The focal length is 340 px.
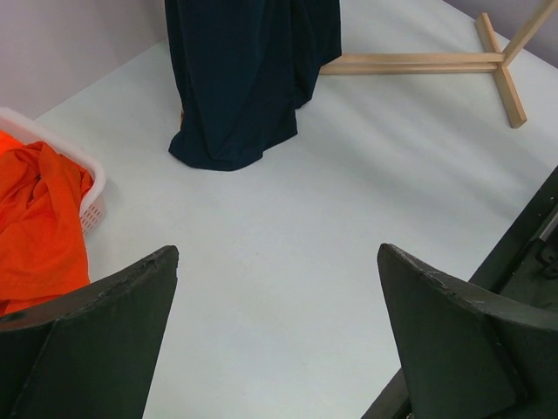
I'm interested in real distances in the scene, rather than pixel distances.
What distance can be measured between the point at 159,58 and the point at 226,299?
47.6cm

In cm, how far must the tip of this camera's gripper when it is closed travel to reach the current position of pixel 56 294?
34.2

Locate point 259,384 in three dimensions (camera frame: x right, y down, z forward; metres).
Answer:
(-0.029, 0.224, 0.440)

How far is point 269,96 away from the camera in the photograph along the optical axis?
567mm

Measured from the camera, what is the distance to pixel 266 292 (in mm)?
486

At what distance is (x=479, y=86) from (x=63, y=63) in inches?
29.33

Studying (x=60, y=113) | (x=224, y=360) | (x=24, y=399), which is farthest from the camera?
(x=60, y=113)

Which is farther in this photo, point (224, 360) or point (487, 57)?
point (487, 57)

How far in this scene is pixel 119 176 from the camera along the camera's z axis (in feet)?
1.803

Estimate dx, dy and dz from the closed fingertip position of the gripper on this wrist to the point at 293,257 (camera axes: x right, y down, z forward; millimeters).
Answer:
(19, 50, 357)

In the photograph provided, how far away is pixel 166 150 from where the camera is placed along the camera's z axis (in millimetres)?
571

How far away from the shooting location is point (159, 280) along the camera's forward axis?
0.126 meters

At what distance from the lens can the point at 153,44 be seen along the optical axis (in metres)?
0.662

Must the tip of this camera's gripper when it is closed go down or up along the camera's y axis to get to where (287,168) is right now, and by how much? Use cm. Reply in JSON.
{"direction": "up", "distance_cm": 9.1}

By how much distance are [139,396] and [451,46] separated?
2.617 feet

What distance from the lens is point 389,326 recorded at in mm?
473

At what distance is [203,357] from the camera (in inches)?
17.76

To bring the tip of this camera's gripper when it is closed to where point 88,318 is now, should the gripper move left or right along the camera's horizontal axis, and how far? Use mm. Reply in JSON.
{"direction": "left", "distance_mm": 44}

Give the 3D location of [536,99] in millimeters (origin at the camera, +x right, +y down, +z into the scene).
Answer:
(480, -213, 635)

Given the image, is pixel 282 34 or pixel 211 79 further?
pixel 282 34

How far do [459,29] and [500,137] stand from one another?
269 millimetres

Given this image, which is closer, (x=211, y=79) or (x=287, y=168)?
(x=211, y=79)

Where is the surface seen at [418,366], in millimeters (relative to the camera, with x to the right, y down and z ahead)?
(43, 49, 107)

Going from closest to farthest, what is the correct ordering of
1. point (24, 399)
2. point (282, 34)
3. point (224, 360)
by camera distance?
point (24, 399)
point (224, 360)
point (282, 34)

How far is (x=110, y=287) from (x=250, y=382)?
0.400 metres

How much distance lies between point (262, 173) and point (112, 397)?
0.483 meters

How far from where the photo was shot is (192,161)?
21.94 inches
